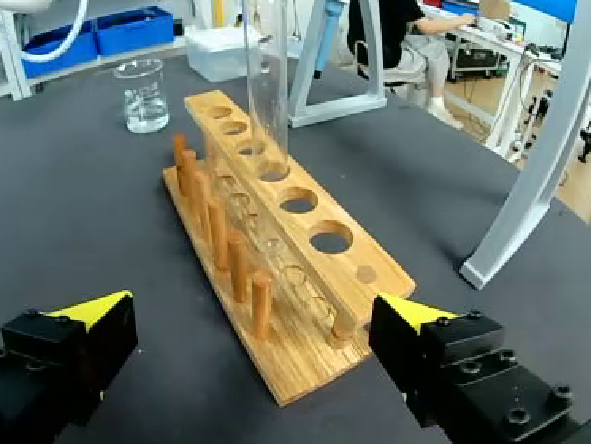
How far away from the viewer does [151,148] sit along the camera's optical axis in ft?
1.185

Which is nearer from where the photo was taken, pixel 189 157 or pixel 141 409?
pixel 141 409

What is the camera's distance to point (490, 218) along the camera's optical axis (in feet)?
0.993

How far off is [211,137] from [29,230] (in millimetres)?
212

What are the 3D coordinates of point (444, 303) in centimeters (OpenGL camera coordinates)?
(11.4, -6.4, -23.2)

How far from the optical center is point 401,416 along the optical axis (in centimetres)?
17.3

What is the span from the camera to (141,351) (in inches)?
7.59

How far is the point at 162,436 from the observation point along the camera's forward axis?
0.506 ft

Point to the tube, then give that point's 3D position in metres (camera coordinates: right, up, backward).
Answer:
(265, 62), at (-0.013, 0.074, -0.142)

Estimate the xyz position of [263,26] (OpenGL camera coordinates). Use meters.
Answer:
(-0.012, 0.086, -0.129)

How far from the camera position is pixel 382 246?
27.4 cm

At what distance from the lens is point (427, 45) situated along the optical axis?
63.44 inches

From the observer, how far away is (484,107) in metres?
2.452

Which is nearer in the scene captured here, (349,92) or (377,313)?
(377,313)

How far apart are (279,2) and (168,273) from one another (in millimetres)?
201

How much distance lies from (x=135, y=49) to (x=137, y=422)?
176.6 centimetres

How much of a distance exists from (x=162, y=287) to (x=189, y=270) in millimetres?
25

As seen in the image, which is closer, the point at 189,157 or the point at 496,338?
the point at 496,338
